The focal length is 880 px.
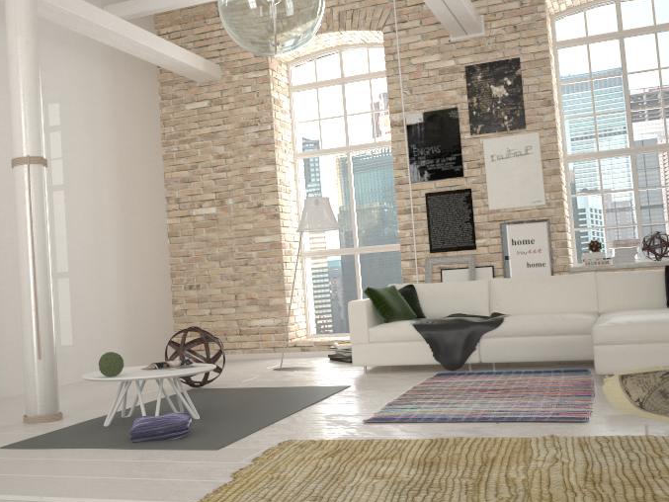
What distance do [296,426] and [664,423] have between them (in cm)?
201

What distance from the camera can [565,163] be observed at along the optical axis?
10.3 m

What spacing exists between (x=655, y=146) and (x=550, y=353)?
11.6 feet

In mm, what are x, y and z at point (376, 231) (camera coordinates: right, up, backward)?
(500, 240, -11009)

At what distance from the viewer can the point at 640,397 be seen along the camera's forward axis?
17.7ft

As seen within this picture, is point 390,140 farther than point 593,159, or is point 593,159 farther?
point 390,140

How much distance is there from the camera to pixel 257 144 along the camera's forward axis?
35.3 ft

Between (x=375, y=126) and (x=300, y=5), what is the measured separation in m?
7.19

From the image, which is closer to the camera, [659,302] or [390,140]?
[659,302]

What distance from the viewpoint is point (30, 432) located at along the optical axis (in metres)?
5.67

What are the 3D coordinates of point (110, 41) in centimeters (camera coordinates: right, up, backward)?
(-231, 217, -884)

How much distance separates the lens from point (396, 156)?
10231 millimetres

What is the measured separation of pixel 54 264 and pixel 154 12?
10.5 ft

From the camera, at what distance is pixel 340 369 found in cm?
878

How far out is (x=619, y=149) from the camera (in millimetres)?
10166

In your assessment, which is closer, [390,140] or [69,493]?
[69,493]

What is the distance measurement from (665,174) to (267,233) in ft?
14.7

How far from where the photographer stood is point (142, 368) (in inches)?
240

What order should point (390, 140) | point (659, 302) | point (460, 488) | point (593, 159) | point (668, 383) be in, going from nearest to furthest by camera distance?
point (460, 488), point (668, 383), point (659, 302), point (593, 159), point (390, 140)

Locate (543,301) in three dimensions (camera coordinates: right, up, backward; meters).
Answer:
(1.89, -0.46, -8.38)

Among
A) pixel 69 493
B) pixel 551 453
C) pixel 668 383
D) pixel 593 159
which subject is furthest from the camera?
pixel 593 159

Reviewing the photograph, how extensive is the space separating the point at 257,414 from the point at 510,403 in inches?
64.2

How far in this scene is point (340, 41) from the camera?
10.9 metres
